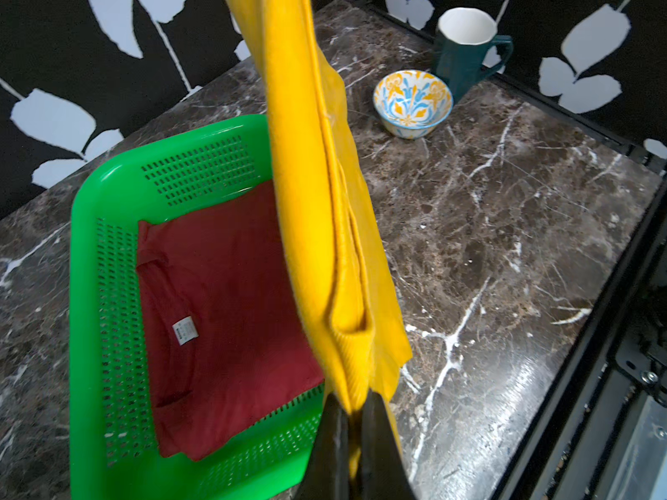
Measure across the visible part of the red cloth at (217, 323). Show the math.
Physical size ≈ 27.1 cm
Opposite edges: (188, 214), (245, 428)
Size in pixels = √((245 − 188)² + (428 − 214)²) = 221 px
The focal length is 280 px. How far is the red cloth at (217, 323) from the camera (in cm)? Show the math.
Distance from the camera = focal length × physical size ÷ size in pixels = 280 × 27.1 ÷ 221 = 34.3 cm
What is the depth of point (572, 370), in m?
0.341
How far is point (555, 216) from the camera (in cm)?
42.4
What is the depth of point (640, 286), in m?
0.378
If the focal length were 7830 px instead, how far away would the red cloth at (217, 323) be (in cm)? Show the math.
Distance from the camera = focal length × physical size ÷ size in pixels = 7830 × 27.1 ÷ 221 = 960.1 cm
